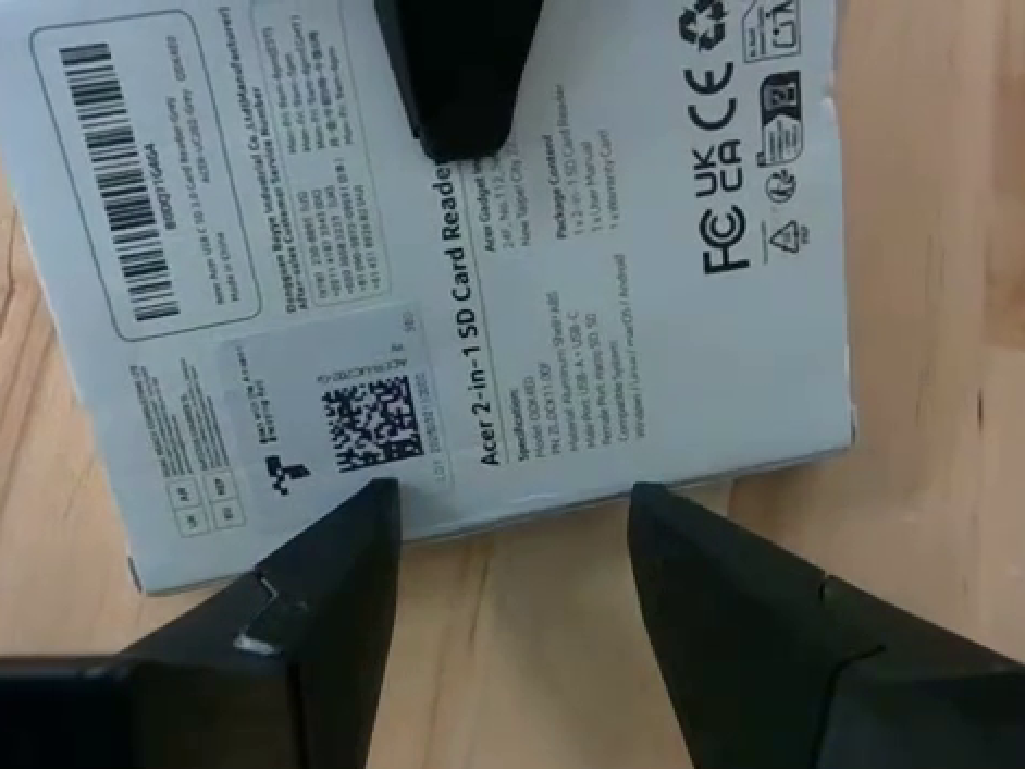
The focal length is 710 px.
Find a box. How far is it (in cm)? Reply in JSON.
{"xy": [529, 327], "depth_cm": 10.1}
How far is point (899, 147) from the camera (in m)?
0.14
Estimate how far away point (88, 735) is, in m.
0.04
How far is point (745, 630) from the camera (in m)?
0.07
